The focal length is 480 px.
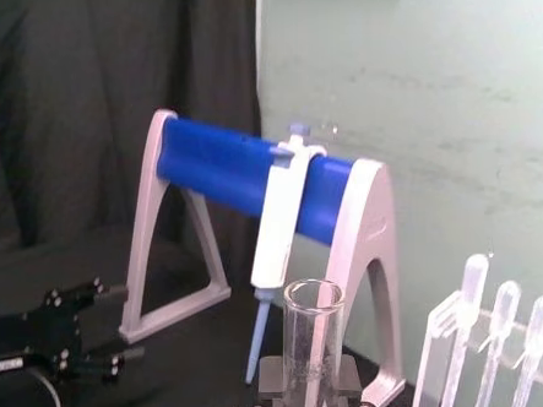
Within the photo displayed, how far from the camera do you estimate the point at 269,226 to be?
1.289ft

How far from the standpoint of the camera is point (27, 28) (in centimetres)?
72.7

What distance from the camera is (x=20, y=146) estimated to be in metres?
0.774

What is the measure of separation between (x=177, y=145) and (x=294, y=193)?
7.60 inches

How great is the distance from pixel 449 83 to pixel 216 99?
1.436ft

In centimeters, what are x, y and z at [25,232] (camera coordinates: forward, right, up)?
(82.5, -42.4, -5.0)

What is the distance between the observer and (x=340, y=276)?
37.5 centimetres

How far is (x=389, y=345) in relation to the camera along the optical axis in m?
0.481

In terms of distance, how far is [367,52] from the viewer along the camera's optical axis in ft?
2.635

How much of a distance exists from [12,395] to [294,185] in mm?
380

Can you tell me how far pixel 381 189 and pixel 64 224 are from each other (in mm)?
675

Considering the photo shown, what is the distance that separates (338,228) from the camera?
37.4 centimetres

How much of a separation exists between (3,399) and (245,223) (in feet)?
2.198

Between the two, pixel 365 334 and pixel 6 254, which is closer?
pixel 6 254

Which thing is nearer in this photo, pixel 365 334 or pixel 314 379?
pixel 314 379

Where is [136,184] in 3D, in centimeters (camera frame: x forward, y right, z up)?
(92.5, -25.8, 3.6)

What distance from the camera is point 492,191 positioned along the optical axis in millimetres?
716

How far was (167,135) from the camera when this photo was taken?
539 mm

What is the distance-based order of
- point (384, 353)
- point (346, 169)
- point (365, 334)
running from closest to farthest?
point (346, 169) → point (384, 353) → point (365, 334)

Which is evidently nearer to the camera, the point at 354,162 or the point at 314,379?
the point at 314,379

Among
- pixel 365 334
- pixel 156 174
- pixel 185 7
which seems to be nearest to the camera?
pixel 156 174

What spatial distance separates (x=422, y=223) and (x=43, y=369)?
0.618 m

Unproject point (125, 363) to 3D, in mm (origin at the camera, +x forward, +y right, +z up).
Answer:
(429, -131, -144)
